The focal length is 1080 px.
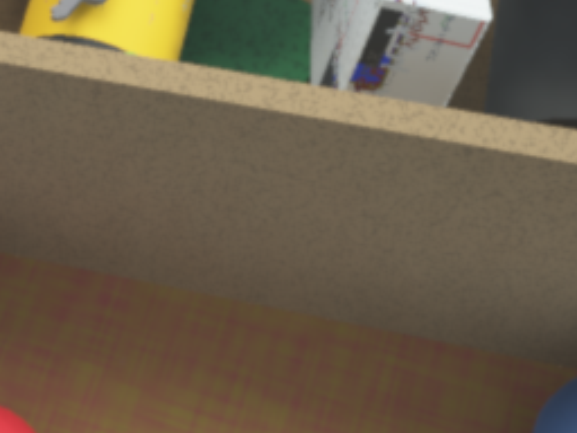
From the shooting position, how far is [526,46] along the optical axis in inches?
18.90

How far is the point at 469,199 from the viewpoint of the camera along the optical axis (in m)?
0.37

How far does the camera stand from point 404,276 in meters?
0.43

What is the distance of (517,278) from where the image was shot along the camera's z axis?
419mm

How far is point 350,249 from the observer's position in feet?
1.38

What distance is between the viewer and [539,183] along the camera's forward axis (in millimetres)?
353
